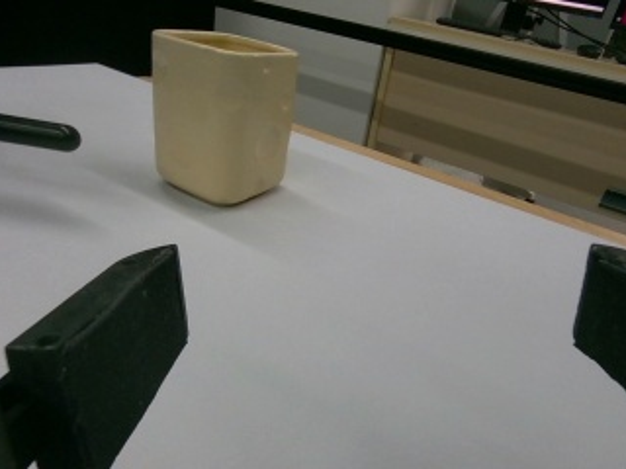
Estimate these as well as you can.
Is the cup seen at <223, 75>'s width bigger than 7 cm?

yes

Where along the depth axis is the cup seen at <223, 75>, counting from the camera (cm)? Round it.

The camera is 26 cm from the cup seen at <223, 75>.

